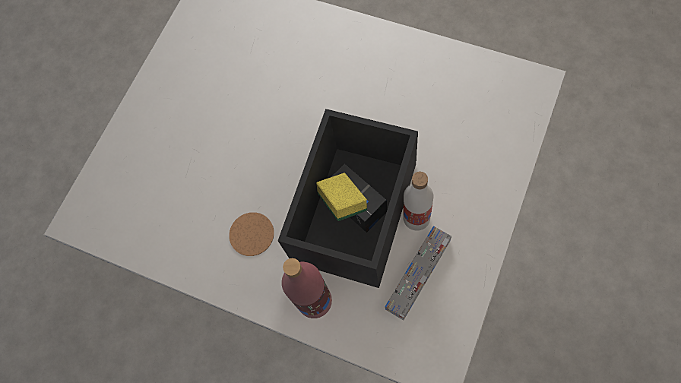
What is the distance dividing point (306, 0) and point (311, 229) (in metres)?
0.63

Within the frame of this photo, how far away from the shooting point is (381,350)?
4.186 ft

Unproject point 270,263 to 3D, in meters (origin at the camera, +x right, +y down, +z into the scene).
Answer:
(-0.154, 0.159, 1.364)

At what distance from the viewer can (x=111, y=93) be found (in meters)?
2.68

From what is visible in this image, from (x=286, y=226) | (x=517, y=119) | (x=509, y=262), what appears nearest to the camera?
(x=286, y=226)

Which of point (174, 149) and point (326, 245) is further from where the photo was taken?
point (174, 149)

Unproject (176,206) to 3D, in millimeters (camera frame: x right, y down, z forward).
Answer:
(-380, 34, 1433)

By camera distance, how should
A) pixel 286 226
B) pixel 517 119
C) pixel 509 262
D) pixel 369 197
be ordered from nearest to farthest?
1. pixel 286 226
2. pixel 369 197
3. pixel 517 119
4. pixel 509 262

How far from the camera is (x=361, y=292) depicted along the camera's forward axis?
1322 mm

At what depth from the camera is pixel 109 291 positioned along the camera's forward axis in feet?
7.74

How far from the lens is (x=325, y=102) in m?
1.50

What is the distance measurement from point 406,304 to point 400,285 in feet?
0.14

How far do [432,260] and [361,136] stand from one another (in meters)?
0.30

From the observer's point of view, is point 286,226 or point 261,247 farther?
point 261,247

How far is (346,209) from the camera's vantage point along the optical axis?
1226mm

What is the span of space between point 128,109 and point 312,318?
0.70 m

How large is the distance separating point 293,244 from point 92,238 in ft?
1.75

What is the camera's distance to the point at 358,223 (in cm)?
135.5

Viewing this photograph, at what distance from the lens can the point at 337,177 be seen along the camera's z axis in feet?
4.25

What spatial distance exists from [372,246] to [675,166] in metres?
1.56

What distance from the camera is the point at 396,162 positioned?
1408 mm

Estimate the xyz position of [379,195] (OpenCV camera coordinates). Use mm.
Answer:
(83, 9, 1311)
